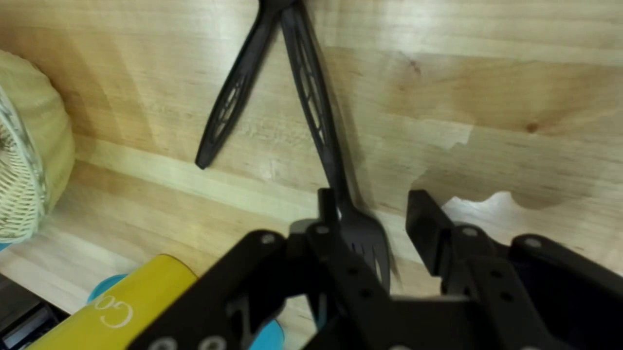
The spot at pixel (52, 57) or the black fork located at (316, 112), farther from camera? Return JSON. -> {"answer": "spot at pixel (52, 57)"}
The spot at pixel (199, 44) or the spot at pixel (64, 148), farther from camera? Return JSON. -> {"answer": "spot at pixel (64, 148)"}
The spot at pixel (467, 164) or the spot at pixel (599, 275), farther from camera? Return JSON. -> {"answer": "spot at pixel (467, 164)"}
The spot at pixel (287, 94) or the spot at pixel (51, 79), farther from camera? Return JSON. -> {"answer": "spot at pixel (51, 79)"}
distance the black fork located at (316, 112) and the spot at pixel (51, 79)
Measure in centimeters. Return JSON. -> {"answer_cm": 20.7}
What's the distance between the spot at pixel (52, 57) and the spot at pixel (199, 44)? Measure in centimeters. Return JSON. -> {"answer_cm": 13.1}
